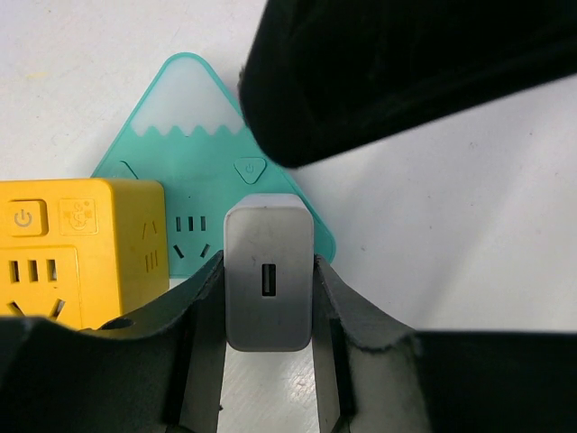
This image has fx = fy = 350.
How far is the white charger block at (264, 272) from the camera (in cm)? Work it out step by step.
True size: about 3.1 cm
Opposite edges: (224, 272), (312, 272)
Size in the image = 312 - 224 = 88 px
Distance = focal length * true size / size in the image = 350 * 3.1 / 88 = 12.3 cm
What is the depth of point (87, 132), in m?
0.221
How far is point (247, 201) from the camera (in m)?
0.137
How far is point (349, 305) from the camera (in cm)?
9.0
